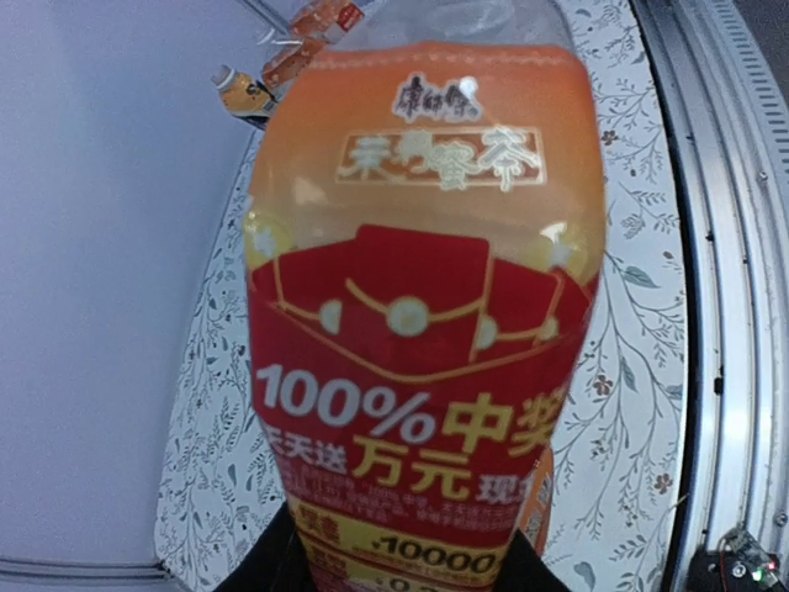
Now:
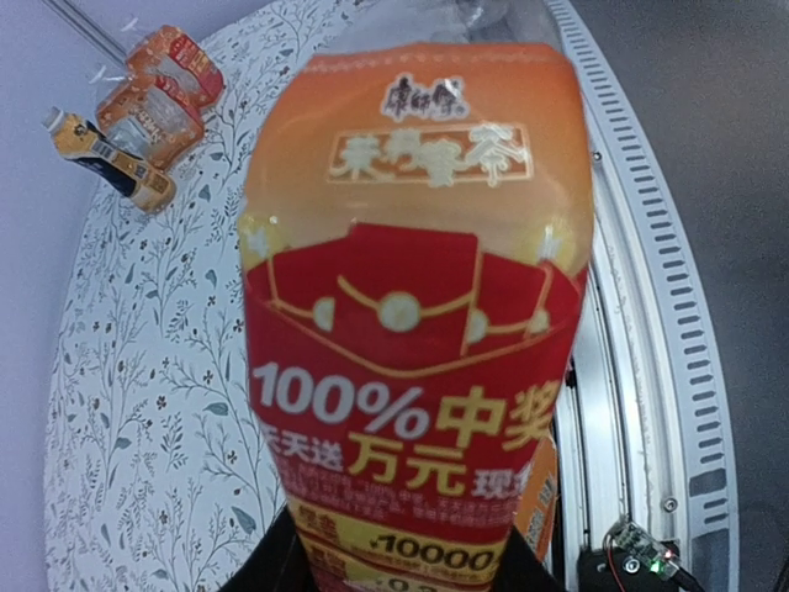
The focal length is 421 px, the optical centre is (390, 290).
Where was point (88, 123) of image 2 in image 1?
[258, 83]
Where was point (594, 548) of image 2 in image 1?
[709, 548]
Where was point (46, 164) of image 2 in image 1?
[199, 118]
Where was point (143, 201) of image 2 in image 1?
hidden
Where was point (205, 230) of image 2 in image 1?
hidden
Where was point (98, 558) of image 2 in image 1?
[219, 495]
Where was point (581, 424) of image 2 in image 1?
[720, 432]
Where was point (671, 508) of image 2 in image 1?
[782, 523]
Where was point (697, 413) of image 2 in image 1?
out of view
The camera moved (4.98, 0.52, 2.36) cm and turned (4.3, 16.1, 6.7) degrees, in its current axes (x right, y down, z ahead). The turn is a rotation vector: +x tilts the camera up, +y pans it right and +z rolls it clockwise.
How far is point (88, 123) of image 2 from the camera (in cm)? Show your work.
Match in image 1: (258, 83)
Lens distortion: too large to triangulate
Depth by eye ≈ 39.1 cm
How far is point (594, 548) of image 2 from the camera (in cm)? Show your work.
Match in image 1: (709, 548)
Lens distortion: too large to triangulate
Depth by eye ≈ 22.4 cm
